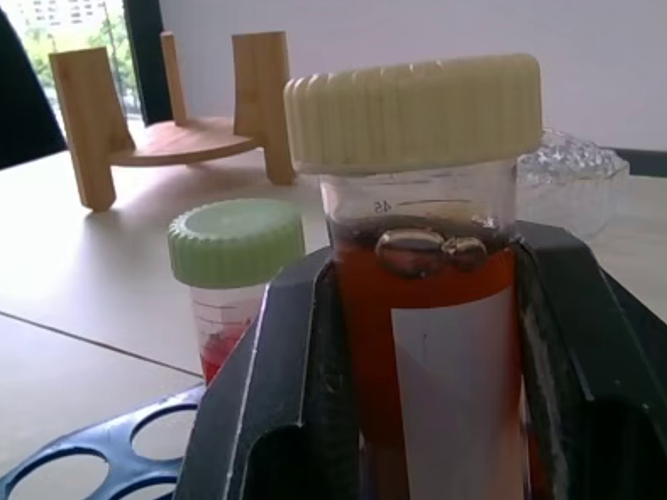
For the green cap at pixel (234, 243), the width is 3 centimetres.
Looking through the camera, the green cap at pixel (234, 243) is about 16 centimetres away.
